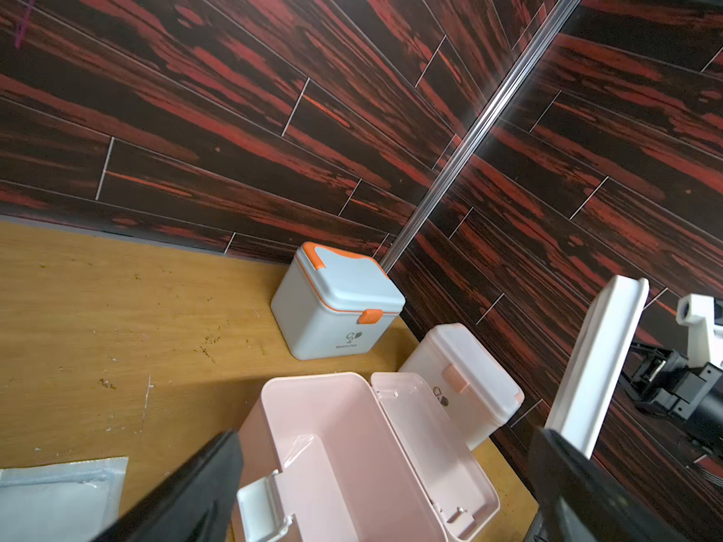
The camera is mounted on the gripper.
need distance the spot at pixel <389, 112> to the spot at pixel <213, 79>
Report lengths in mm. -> They're about 357 millimeters apart.
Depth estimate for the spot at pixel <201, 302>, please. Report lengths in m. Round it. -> It's 0.54 meters away.
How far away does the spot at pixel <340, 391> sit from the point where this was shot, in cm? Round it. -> Around 41 centimeters.
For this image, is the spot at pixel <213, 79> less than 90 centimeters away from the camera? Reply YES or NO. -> YES
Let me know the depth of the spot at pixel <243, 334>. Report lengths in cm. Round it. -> Around 53 centimeters.
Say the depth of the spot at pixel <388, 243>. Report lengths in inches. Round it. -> Close to 40 inches.
